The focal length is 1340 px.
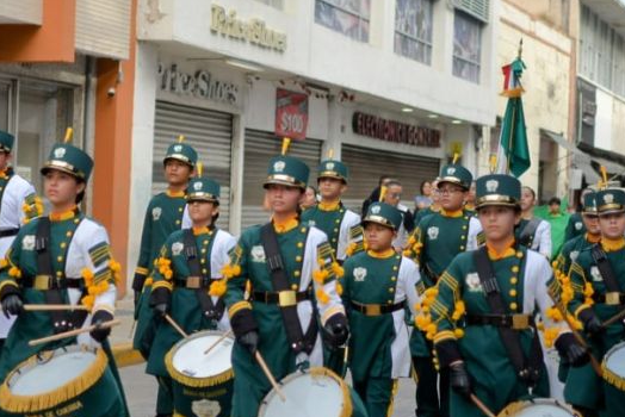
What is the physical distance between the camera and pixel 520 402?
6291mm

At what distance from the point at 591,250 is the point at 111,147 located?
10.1 meters

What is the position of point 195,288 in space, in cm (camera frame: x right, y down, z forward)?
(-87, 60, 993)

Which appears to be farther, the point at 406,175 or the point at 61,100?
the point at 406,175

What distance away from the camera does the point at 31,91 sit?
1741 centimetres

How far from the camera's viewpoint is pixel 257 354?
698 centimetres

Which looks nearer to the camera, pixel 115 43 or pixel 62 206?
pixel 62 206

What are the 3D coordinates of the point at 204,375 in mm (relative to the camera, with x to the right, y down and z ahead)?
(-663, 1026, 8229)

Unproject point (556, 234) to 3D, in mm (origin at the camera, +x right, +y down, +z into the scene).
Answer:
(3813, 400, 21126)

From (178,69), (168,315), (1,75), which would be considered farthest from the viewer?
(178,69)

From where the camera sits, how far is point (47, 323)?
23.6ft

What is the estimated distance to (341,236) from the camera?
10.7 m

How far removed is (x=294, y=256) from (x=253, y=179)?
53.8 feet

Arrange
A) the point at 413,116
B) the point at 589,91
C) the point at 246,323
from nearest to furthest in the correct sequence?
the point at 246,323
the point at 413,116
the point at 589,91

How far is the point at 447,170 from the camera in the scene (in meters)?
10.3

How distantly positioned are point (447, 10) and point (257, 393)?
976 inches

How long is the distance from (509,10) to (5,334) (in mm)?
28948

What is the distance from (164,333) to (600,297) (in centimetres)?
319

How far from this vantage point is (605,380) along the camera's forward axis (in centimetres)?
805

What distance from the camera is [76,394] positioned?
6.62 metres

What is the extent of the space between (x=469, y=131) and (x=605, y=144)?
707 inches

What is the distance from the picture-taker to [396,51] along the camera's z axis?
91.9 ft

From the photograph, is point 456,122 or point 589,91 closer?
point 456,122
